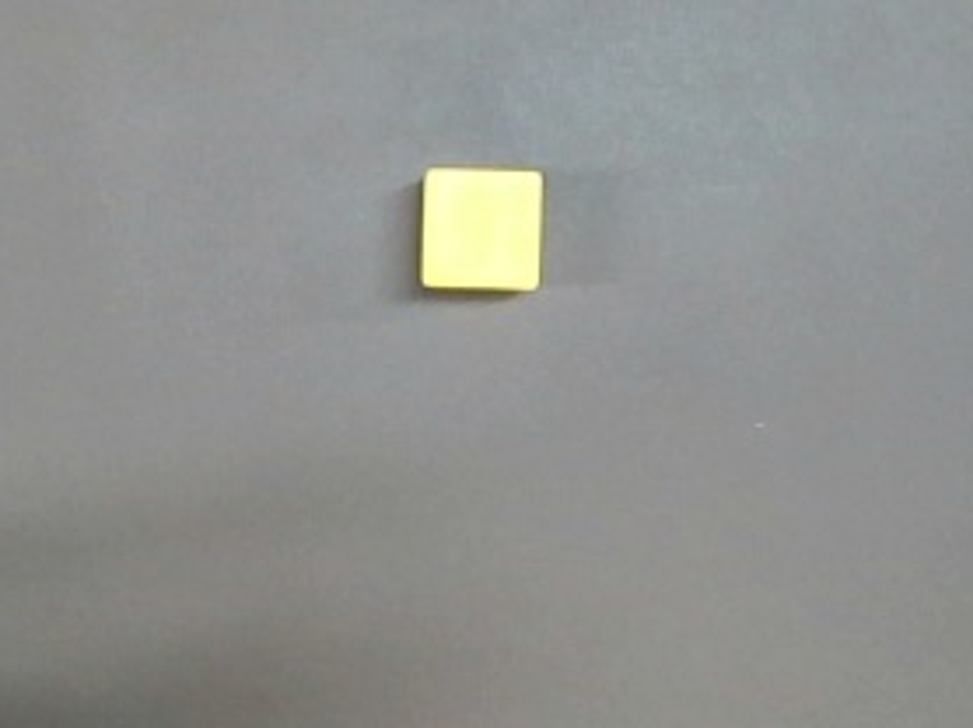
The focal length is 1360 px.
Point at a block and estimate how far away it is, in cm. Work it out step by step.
Location: (484, 229)
Endpoints: (418, 231), (544, 231)
Span in the image = 544 - 418 = 126 px
True span ≈ 5.4 cm
Distance from the camera = focal length * true span / span in the image = 1360 * 5.4 / 126 = 58.3 cm
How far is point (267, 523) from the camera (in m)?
0.63
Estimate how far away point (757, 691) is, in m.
0.63
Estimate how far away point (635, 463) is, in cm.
62.4
